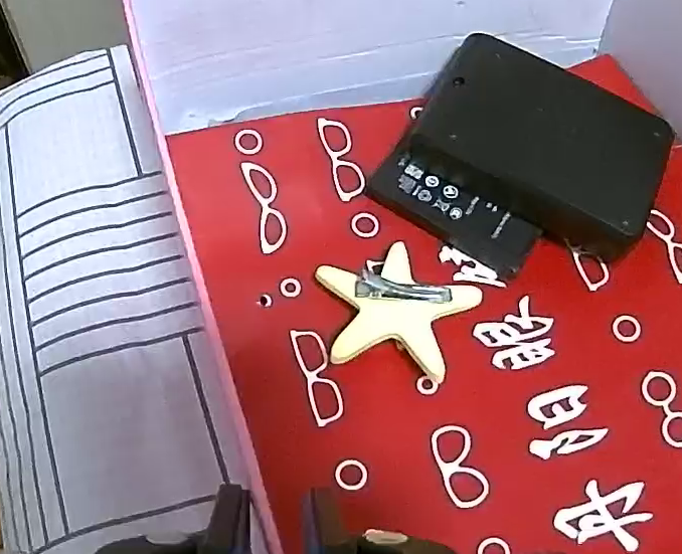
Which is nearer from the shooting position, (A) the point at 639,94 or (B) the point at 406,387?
(B) the point at 406,387

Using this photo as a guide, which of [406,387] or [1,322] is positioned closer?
[406,387]

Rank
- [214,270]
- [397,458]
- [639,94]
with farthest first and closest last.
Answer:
[639,94], [214,270], [397,458]

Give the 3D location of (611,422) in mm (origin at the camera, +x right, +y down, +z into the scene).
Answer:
(88, 46, 230)

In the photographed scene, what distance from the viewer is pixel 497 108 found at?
26.8cm

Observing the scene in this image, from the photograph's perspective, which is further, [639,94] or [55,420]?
[639,94]

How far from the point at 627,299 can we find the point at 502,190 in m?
0.06

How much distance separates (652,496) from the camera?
0.712ft

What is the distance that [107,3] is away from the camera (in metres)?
0.96

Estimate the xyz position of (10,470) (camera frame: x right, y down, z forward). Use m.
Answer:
(-0.119, 0.069, 0.247)

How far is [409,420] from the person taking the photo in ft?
0.75

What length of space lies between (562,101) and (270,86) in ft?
0.36

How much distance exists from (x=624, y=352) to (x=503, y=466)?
0.195 feet

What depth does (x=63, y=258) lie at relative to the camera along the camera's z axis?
283 mm

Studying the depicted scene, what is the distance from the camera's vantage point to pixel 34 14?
3.063 feet

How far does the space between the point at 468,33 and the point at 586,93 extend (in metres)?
0.05

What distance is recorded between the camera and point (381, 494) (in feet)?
0.71

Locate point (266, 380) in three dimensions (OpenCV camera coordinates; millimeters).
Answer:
(-23, 32, 234)

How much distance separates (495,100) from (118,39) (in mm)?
885

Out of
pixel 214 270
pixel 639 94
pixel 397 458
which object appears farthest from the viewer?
pixel 639 94

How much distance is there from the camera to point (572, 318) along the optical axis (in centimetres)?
24.9

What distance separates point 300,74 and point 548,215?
10.2 centimetres

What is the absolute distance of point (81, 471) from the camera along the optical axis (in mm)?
237
